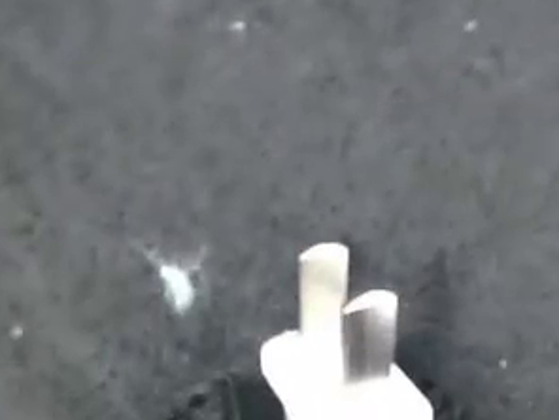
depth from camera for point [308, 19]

9.5 cm

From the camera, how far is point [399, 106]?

9.8 cm

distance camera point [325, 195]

10.2 cm

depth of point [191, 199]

10.4 cm

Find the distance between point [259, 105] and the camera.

9.9 cm

